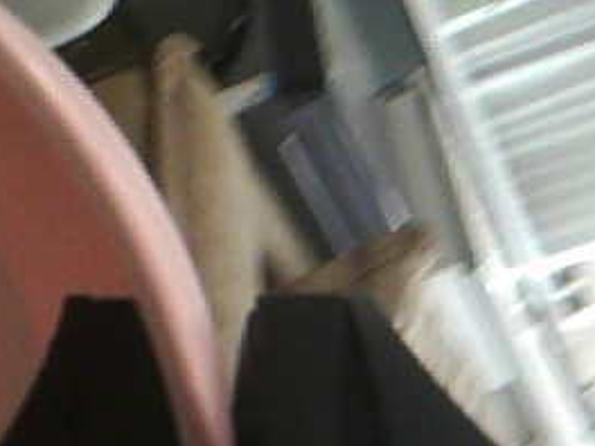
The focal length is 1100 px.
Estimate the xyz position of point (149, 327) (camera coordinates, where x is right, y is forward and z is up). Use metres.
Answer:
(-0.014, 0.103, -0.010)

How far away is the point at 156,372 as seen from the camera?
0.100 metres

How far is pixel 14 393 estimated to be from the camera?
0.166 m

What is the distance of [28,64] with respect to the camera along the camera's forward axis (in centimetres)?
10.4

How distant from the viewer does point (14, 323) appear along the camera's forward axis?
0.165 metres

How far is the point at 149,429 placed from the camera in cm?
9.4

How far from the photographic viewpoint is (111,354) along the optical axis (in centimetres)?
10.4

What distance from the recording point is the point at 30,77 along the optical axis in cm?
10.4

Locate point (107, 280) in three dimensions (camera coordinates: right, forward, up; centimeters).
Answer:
(-2.5, 14.6, -0.8)

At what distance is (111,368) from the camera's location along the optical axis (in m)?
0.102

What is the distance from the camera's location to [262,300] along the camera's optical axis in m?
0.116

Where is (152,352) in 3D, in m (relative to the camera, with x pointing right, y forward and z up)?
(-0.013, 0.103, -0.012)
